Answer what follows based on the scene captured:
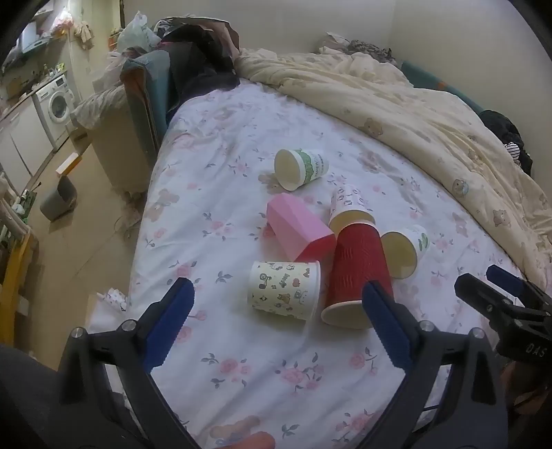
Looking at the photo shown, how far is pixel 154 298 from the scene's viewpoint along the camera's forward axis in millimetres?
208

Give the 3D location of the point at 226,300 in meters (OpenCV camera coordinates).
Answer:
(-0.060, 0.092, 0.233)

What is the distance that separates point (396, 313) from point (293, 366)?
0.573 ft

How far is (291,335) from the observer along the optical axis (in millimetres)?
220

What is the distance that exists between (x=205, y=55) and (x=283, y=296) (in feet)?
3.605

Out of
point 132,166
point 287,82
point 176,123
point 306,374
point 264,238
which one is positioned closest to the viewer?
point 306,374

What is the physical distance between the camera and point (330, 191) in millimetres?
379

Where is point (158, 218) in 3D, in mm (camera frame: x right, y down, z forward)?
(-177, -5, 282)

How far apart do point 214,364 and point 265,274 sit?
0.380ft

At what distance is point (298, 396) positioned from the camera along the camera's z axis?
0.170m

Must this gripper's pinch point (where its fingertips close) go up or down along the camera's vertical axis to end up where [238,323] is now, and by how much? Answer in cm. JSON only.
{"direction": "down", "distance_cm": 8.0}

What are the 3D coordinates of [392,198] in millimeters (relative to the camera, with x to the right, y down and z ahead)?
(237, -48, 392)

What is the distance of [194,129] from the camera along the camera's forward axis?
447 mm

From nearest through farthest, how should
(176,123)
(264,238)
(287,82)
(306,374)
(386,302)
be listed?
1. (386,302)
2. (306,374)
3. (264,238)
4. (176,123)
5. (287,82)

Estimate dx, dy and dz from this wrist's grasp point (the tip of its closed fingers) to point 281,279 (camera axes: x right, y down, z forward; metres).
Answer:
(0.004, 0.022, 0.077)

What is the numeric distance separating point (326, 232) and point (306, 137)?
32.5cm

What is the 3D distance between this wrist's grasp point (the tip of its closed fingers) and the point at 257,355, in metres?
0.131

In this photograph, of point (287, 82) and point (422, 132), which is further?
point (287, 82)

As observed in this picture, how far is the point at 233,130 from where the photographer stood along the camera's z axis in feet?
1.501

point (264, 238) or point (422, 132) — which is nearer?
point (264, 238)

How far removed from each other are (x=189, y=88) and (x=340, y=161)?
2.090 feet

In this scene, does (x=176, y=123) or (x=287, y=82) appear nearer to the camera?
(x=176, y=123)

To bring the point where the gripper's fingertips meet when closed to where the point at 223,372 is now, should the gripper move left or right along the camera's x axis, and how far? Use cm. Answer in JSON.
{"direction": "left", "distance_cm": 5.7}

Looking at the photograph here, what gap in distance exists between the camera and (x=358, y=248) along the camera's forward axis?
23.6 cm

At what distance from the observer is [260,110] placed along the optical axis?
1.782 feet

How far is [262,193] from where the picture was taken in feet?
1.176

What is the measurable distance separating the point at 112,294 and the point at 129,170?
0.503 metres
